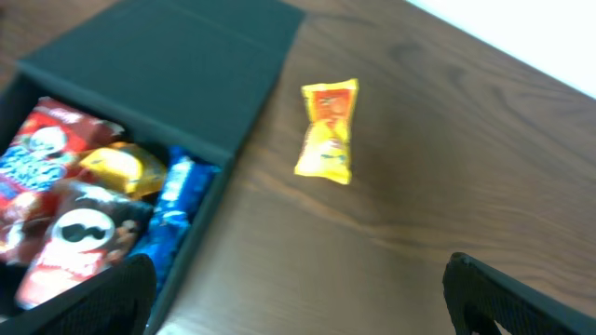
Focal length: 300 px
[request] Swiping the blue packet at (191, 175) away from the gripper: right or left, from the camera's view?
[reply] left
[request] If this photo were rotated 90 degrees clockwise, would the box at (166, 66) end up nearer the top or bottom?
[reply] top
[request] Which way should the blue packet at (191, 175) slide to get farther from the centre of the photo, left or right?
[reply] left
